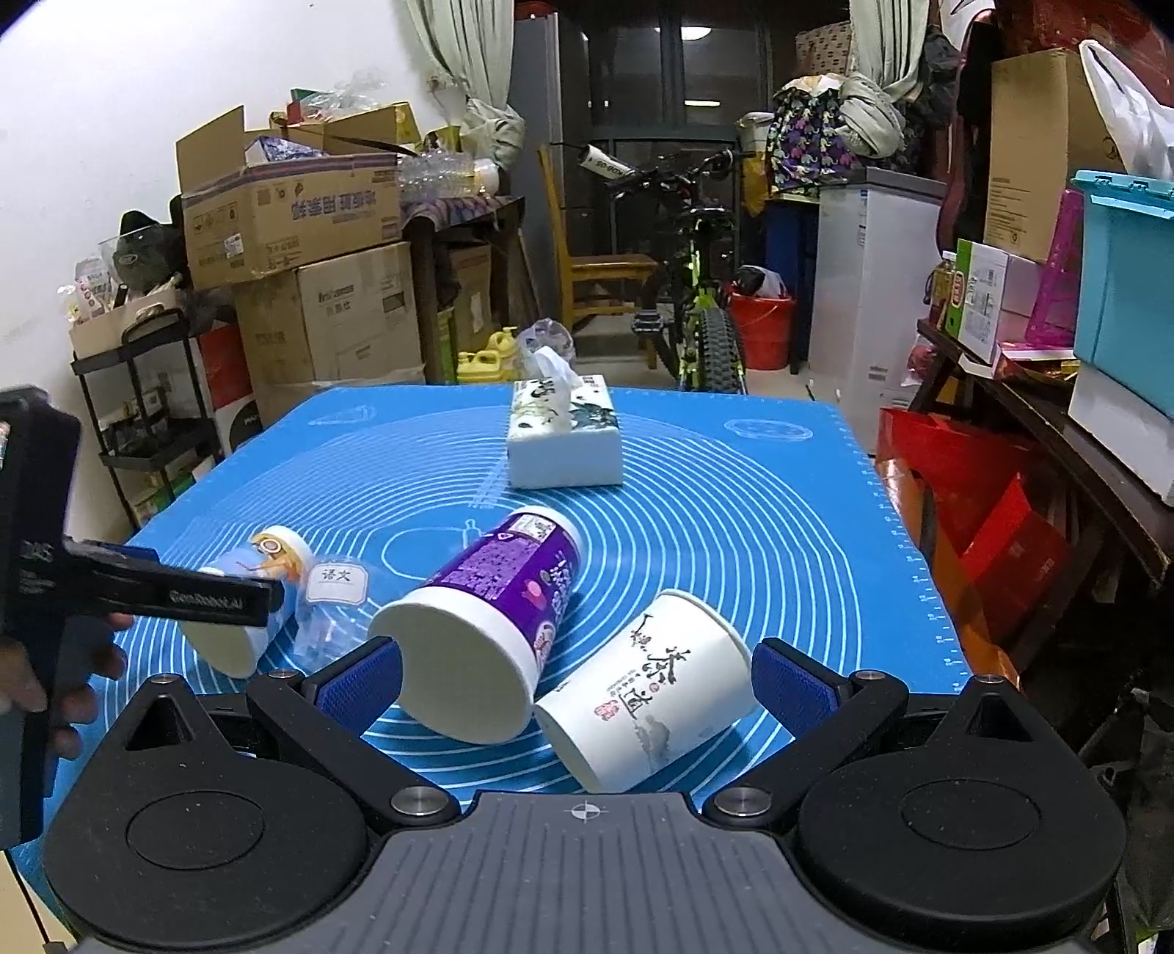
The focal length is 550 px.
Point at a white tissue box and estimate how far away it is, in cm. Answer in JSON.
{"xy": [552, 448], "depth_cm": 41.7}
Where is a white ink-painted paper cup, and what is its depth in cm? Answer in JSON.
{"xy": [666, 684], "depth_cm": 20.0}
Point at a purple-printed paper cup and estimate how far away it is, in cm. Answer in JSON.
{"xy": [475, 634], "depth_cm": 20.7}
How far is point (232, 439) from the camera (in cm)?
111.0
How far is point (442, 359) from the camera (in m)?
1.46
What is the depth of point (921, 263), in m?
1.08
